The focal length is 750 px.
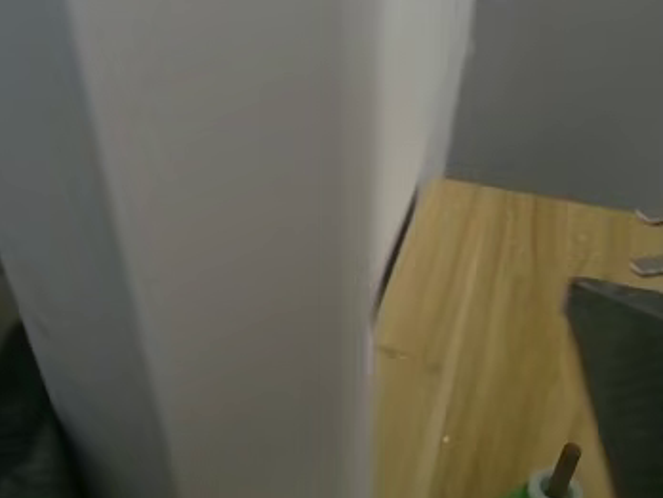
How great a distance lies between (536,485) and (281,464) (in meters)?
0.264

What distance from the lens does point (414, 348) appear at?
44.2 cm

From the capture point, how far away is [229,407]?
0.213 feet

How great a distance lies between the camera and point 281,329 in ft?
0.208

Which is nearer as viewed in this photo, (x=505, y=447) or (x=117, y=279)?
(x=117, y=279)

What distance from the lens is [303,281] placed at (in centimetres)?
6.3

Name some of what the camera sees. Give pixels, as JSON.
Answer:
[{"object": "brown wick", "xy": [562, 470]}]

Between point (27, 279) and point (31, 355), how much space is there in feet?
0.046

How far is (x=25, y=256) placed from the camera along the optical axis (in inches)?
2.33

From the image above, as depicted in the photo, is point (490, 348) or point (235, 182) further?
point (490, 348)

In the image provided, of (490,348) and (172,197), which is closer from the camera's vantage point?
(172,197)

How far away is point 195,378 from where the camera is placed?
0.206ft

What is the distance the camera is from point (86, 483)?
0.071 meters

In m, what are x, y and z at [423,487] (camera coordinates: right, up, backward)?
(0.043, -0.112, -0.360)

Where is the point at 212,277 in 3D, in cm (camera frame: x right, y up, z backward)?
(-0.9, -0.2, -5.9)

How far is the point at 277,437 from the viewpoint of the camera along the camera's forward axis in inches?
2.68

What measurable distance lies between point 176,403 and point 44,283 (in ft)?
0.048
